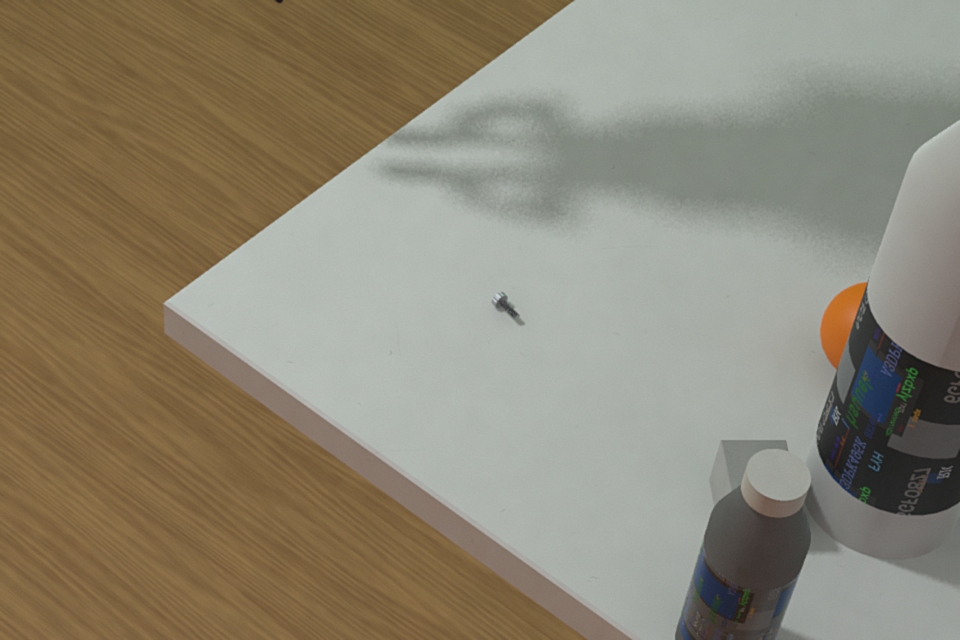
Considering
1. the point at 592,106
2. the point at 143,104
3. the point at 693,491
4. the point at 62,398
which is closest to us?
the point at 693,491

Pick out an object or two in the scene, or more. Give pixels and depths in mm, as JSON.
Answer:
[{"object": "bolt", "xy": [503, 303], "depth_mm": 1124}]

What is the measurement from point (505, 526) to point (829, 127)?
40.4cm

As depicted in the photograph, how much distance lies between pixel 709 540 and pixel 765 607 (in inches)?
1.73

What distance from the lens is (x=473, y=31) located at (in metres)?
2.449

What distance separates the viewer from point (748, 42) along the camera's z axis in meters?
1.319

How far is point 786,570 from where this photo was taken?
899 millimetres

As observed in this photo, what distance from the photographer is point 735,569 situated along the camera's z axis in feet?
2.954

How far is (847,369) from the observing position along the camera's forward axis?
3.202 ft

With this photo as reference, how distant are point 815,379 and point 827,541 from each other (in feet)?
0.381

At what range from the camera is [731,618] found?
3.040 feet

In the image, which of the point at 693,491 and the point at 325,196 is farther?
the point at 325,196

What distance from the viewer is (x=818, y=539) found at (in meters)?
1.036

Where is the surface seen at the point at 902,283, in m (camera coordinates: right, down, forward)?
(0.200, -0.017, 0.905)

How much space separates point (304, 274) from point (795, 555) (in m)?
0.372

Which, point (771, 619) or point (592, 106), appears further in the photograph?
point (592, 106)

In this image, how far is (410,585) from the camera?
6.133 ft

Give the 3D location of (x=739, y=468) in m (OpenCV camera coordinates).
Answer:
(0.138, 0.079, 1.018)
